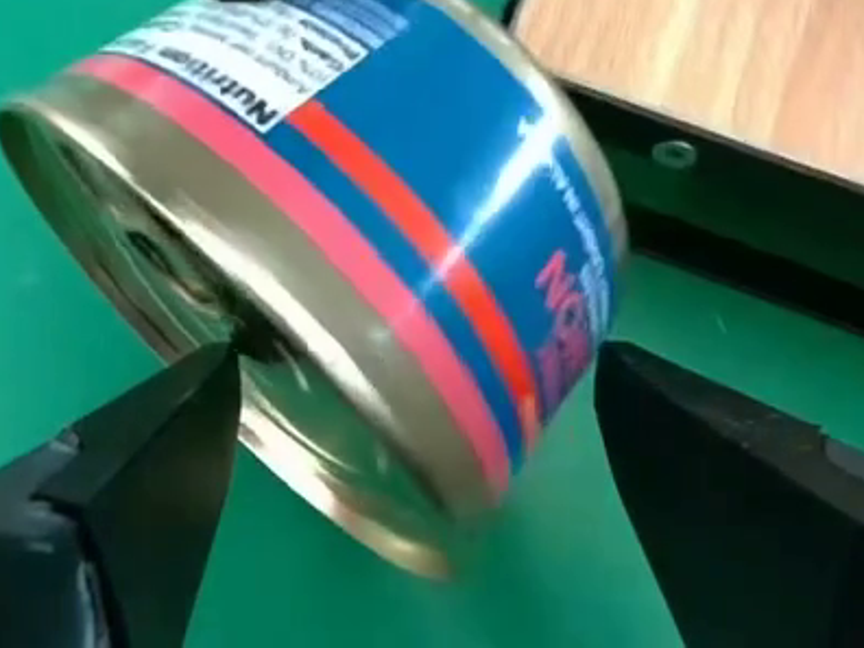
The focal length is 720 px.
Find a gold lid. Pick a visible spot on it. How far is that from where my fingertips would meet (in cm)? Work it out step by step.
Where the fingertips would meet: pixel (427, 378), depth ≈ 10.9 cm
Gold lid: pixel (175, 308), depth ≈ 12.4 cm
Forward = object depth − fingertip depth = 12.4 − 10.9 = 1.5 cm
Right of the fingertips ≈ -4.2 cm
Down from the fingertips ≈ -0.9 cm
Straight-line distance = √(forward² + right² + down²) = √(1.5² + (-4.2)² + (-0.9)²) = 4.5 cm
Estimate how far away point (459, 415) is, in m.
0.086
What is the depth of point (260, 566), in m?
0.137
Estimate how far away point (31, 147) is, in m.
0.106
